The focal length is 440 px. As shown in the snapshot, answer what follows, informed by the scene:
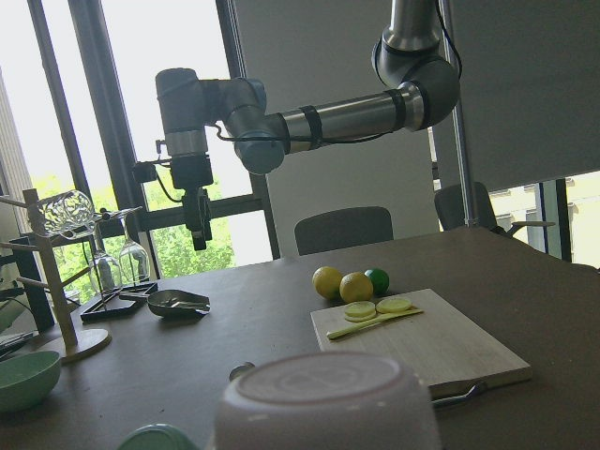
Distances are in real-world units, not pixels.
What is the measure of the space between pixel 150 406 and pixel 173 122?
1.470 feet

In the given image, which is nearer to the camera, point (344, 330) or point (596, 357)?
point (596, 357)

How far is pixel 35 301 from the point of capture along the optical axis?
108.4cm

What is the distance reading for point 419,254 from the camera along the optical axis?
3.751ft

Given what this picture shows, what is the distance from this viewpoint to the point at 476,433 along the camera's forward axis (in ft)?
1.478

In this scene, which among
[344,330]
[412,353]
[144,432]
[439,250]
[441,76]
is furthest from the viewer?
[439,250]

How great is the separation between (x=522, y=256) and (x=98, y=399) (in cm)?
89.3

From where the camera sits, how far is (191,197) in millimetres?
762

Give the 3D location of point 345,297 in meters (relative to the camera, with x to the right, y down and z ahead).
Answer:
(0.089, 0.138, 0.859)

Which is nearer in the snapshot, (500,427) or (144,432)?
(144,432)

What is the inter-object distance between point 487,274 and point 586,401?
457mm

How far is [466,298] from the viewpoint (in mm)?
801

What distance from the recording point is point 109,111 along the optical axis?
2625mm

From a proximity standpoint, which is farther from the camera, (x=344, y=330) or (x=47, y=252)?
(x=47, y=252)

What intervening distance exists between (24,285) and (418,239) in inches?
41.98

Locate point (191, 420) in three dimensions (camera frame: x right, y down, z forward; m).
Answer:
(-0.143, 0.253, 0.572)

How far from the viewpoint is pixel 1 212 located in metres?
1.149

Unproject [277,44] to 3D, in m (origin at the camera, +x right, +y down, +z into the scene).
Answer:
(-0.122, -0.955, 2.275)

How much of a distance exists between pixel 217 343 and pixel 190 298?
0.817ft

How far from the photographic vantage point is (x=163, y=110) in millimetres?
735

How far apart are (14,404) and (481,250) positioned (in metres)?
1.000

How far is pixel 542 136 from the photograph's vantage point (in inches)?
97.10

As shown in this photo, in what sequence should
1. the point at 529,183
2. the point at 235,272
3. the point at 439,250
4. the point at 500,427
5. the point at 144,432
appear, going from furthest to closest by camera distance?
the point at 529,183, the point at 235,272, the point at 439,250, the point at 500,427, the point at 144,432
